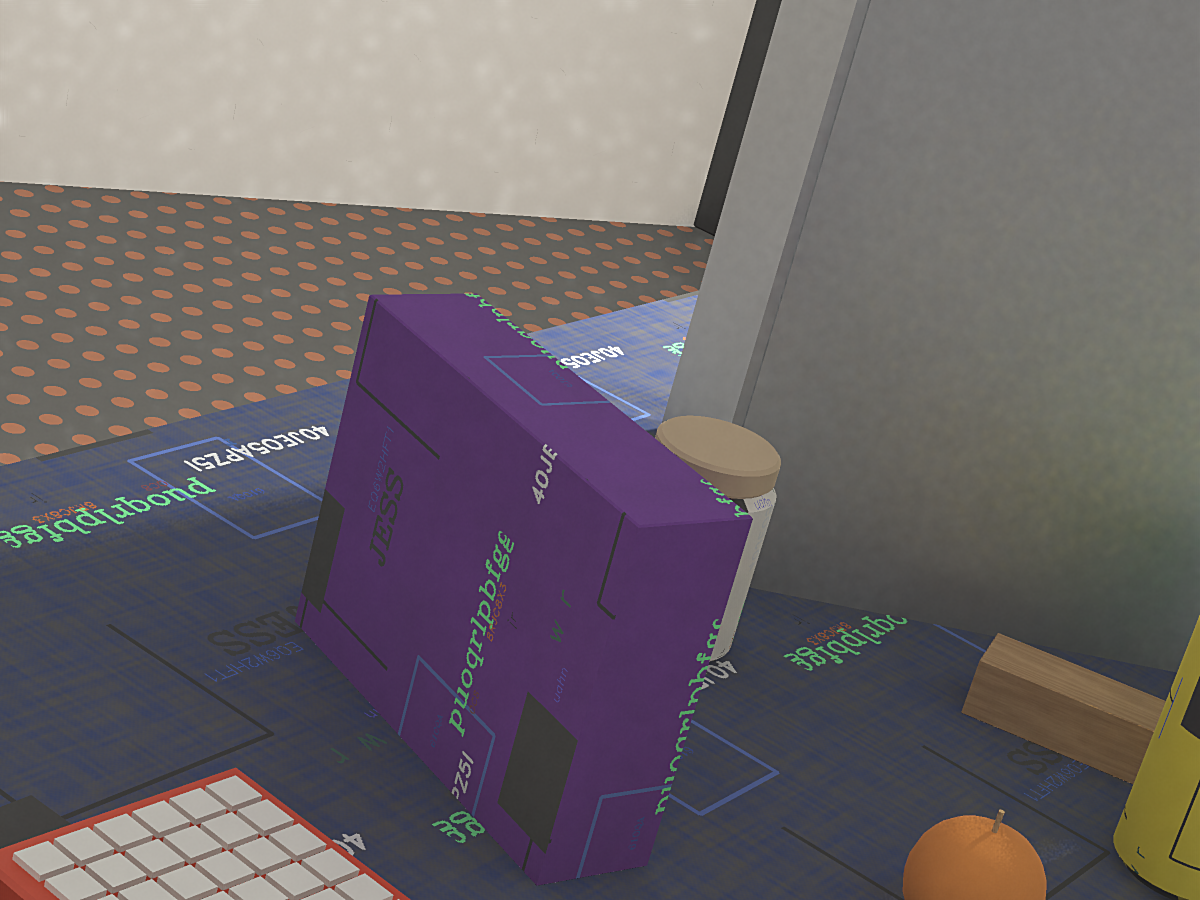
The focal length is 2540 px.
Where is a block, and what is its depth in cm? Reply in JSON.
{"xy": [1063, 707], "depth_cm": 124.9}
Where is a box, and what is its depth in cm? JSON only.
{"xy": [518, 581], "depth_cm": 103.8}
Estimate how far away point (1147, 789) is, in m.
1.153
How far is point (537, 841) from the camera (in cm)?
103.5
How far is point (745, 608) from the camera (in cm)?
131.8
